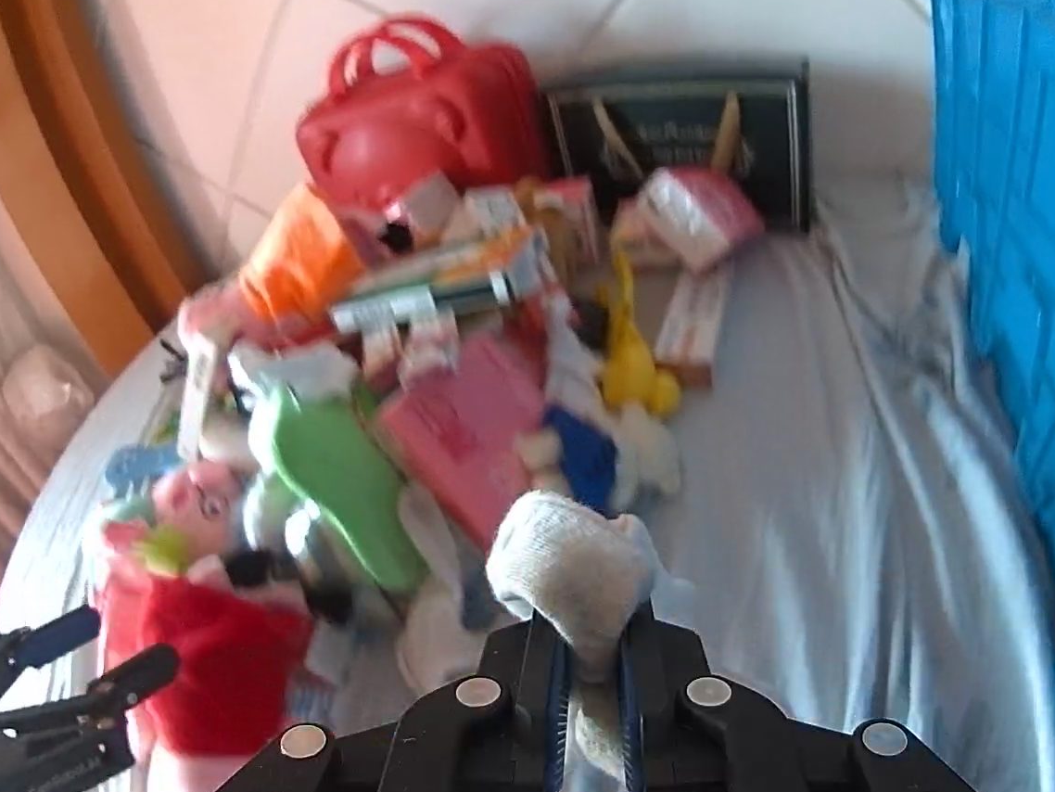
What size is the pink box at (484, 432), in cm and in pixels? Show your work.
Real size ≈ 9.2 cm
Endpoints: (430, 373), (529, 481)
Size in the image = sqrt((529 - 430)^2 + (481 - 373)^2) = 147 px
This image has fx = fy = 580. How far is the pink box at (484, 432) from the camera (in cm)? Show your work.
Depth = focal length * real size / size in the image = 580 * 9.2 / 147 = 36.3 cm
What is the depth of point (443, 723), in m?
0.067
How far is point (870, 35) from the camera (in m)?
0.559
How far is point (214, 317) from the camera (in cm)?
43.1
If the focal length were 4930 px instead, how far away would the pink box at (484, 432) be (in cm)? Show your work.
Depth = focal length * real size / size in the image = 4930 * 9.2 / 147 = 308.5 cm
